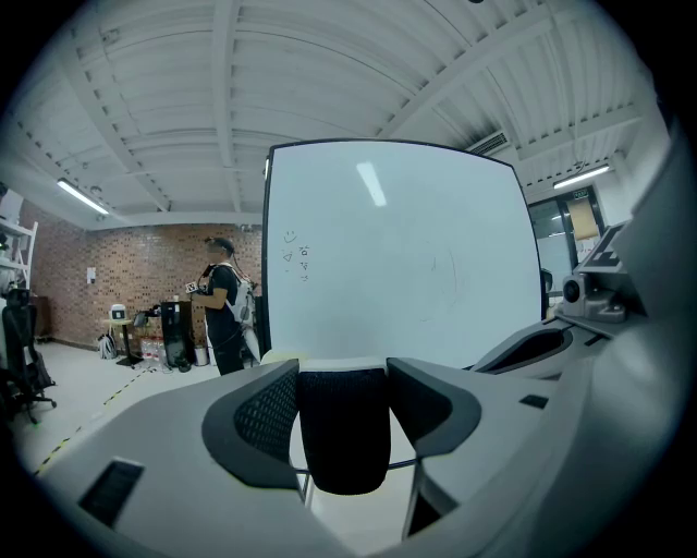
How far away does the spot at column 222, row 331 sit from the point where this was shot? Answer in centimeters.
approximately 112.0 cm
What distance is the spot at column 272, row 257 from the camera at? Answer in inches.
approximately 19.0 in
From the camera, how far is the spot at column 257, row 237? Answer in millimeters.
approximately 3090 mm
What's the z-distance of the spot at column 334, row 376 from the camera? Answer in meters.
approximately 0.084 m
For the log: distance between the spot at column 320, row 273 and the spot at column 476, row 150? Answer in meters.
approximately 2.756 m
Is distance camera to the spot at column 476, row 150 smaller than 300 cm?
yes
